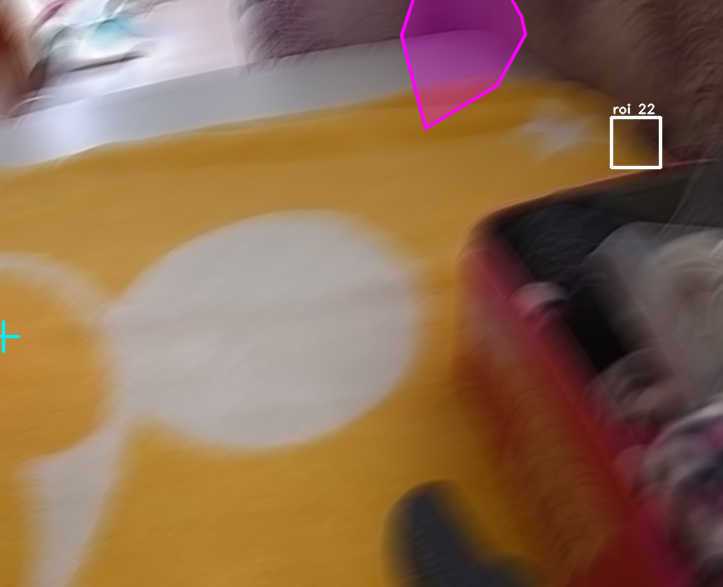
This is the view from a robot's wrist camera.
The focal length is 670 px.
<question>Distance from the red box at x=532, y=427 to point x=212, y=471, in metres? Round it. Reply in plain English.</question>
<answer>Estimated: 0.10 metres.</answer>
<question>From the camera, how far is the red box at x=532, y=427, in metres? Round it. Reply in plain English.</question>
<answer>The camera is 0.18 metres from the red box at x=532, y=427.</answer>
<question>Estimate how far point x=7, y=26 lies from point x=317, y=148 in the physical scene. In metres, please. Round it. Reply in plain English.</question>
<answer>roughly 2.53 metres</answer>
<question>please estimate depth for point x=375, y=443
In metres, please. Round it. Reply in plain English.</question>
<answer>Around 0.22 metres.</answer>
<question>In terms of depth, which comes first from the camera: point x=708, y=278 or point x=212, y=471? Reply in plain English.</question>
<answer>Point x=708, y=278 is the nearer one.</answer>
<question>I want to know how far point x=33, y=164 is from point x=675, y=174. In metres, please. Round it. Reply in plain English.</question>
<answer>Best guess: 0.43 metres.</answer>
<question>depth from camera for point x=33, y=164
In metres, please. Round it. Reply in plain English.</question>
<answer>Approximately 0.45 metres.</answer>
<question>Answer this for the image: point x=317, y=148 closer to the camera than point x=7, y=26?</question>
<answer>Yes</answer>
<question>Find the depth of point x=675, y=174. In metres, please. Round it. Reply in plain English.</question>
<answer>About 0.24 metres.</answer>
